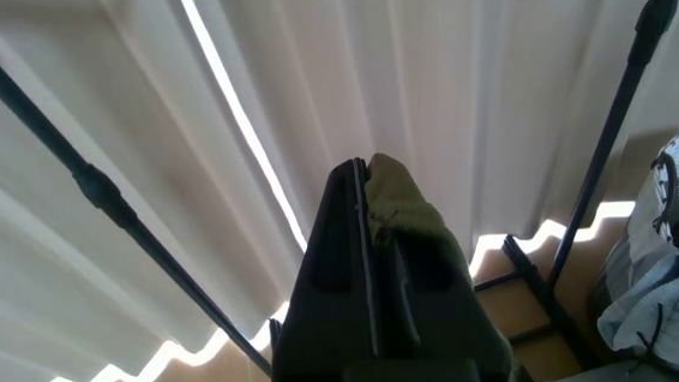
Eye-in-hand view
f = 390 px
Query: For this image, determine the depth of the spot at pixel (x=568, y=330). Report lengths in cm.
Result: about 99.5 cm
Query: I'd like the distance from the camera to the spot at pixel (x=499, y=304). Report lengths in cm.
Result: about 109.4 cm
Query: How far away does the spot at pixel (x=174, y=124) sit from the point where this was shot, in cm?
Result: about 68.2 cm
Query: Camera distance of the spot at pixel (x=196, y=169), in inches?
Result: about 29.8 in
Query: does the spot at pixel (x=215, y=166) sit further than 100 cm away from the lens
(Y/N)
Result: N
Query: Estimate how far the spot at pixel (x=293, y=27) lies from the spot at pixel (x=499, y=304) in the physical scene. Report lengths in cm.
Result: about 91.2 cm
